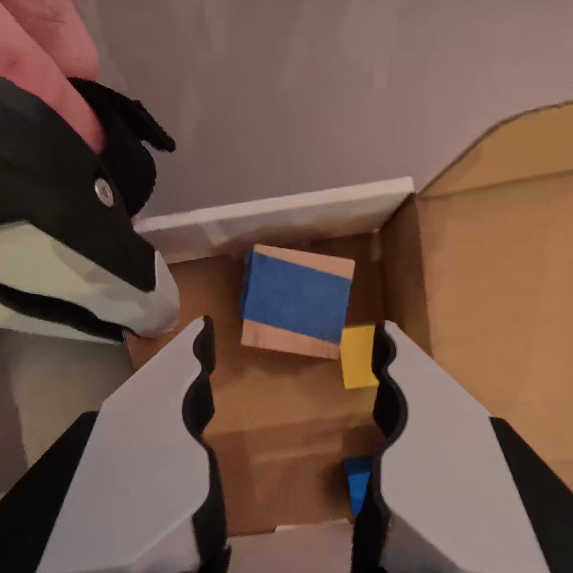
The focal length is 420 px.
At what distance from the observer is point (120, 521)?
0.063 metres

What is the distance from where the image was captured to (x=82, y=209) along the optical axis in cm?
8.8

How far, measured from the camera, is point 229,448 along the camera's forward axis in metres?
0.196

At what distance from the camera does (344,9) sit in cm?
21.0

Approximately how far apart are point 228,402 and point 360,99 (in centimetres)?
15.4

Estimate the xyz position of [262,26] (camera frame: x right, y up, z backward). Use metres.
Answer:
(-0.010, 0.109, -0.207)

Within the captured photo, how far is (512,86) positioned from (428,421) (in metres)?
0.191

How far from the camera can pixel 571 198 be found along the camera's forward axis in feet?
0.458

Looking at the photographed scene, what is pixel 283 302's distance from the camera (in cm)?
16.1

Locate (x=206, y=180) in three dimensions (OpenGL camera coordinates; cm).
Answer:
(-3.6, 4.5, -20.3)

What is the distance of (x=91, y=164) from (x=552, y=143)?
11.4 centimetres

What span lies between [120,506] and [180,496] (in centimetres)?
1.0

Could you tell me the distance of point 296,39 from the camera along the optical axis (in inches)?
8.19

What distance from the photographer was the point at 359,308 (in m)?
0.203

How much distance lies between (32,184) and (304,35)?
0.550 ft

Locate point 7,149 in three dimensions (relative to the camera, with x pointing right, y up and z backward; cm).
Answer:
(-4.4, 2.1, -7.2)

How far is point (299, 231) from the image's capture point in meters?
0.178

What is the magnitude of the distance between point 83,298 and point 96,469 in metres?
0.058
